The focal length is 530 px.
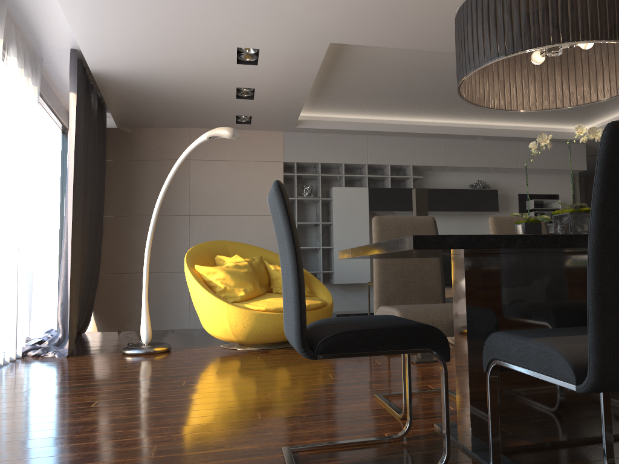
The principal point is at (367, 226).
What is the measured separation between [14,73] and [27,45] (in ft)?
2.13

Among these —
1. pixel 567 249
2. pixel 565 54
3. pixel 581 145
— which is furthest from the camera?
pixel 581 145

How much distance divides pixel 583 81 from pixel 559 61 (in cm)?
28

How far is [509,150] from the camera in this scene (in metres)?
7.74

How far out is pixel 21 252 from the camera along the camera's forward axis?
4.45 meters

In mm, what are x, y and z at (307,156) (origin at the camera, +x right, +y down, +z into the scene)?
(-797, -929, 7003)

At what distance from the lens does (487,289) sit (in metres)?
1.97

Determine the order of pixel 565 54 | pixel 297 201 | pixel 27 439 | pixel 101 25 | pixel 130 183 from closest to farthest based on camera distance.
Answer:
pixel 565 54, pixel 27 439, pixel 101 25, pixel 130 183, pixel 297 201

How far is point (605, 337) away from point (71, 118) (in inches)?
191

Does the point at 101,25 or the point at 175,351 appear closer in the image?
the point at 101,25

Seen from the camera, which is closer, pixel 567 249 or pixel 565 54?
pixel 567 249

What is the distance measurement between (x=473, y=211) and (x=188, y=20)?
188 inches

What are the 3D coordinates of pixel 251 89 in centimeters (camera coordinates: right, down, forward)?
(-117, -139, 537)

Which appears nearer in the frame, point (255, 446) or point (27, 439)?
point (255, 446)

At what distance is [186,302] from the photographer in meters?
6.49

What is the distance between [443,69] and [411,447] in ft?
13.9

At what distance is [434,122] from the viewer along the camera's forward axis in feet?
24.2

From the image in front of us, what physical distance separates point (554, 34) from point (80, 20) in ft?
11.4

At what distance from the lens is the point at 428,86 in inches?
232

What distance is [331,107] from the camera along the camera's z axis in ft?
21.6

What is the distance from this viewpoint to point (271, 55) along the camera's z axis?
4515 millimetres

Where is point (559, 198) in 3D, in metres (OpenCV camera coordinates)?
(2.99, -0.44, 8.31)

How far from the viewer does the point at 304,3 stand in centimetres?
365
